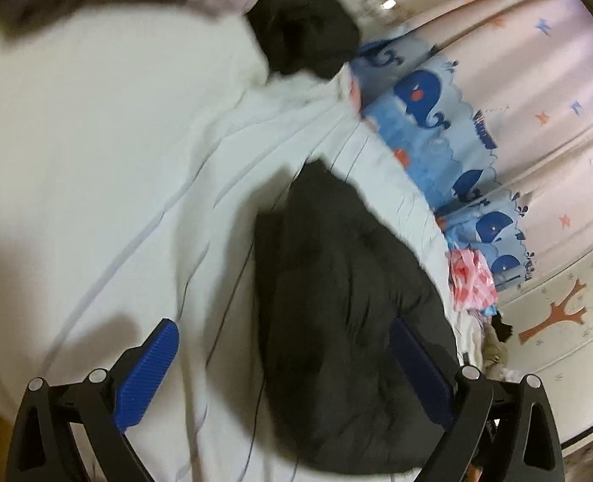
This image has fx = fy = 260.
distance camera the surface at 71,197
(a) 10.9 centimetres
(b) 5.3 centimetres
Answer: a
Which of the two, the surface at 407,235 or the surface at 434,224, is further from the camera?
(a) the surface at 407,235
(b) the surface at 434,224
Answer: b
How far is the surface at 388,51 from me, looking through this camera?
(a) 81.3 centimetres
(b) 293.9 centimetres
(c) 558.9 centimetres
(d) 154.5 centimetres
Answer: a
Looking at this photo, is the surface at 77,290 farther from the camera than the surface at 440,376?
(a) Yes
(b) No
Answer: a
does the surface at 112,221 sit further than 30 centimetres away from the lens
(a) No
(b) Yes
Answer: a
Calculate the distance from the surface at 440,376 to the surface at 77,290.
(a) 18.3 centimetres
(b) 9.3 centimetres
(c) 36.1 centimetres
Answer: a
